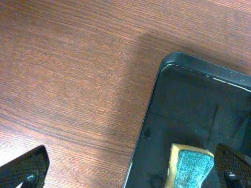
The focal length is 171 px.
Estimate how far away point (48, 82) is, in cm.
24.6
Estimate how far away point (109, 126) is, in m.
0.25
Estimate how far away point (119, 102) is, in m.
0.25
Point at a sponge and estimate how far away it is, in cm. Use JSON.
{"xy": [190, 167], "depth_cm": 21.8}
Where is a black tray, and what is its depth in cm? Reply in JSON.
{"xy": [135, 175], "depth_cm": 24.5}
